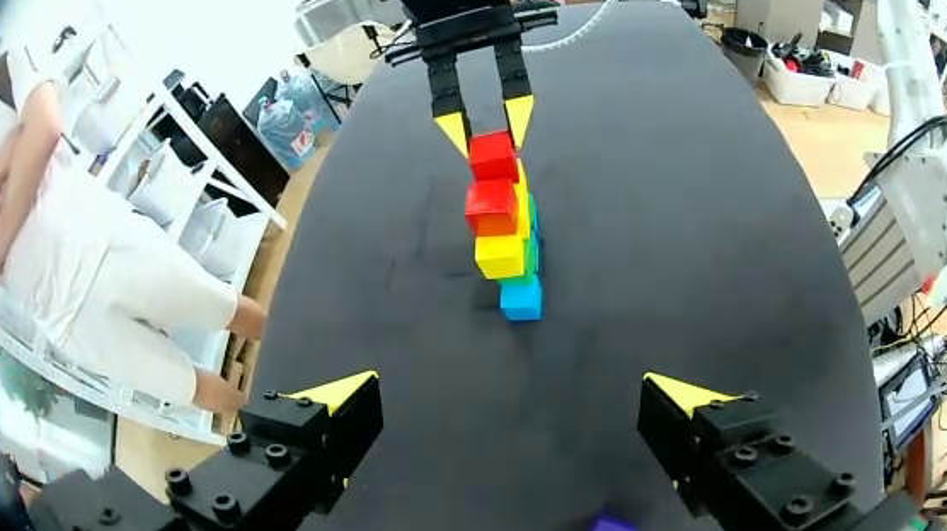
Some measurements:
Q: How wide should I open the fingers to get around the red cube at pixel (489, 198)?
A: 0.034 m
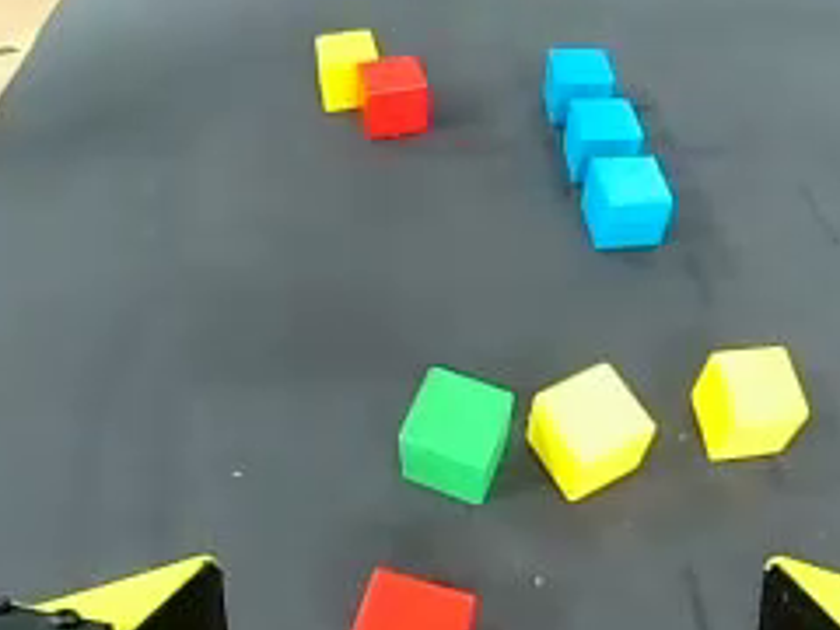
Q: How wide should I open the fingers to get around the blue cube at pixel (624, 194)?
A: 0.039 m
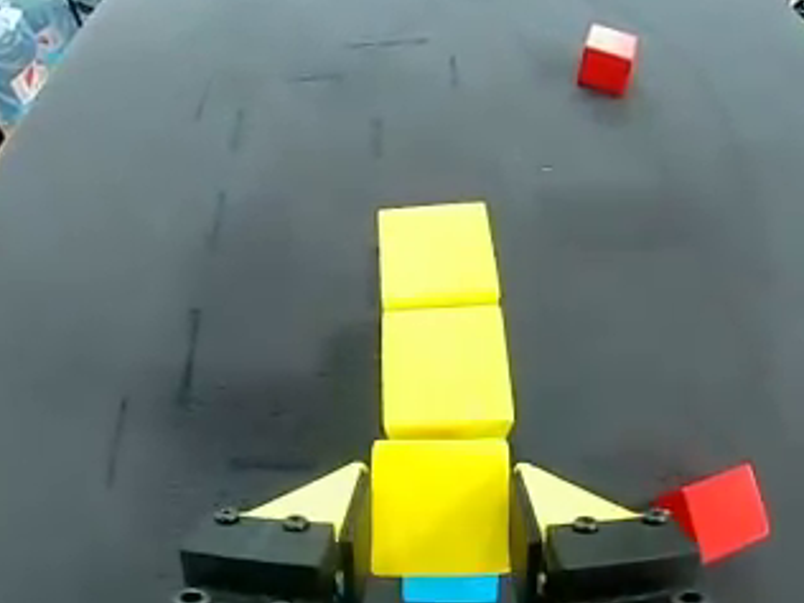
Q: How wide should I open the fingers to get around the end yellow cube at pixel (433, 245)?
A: 0.030 m
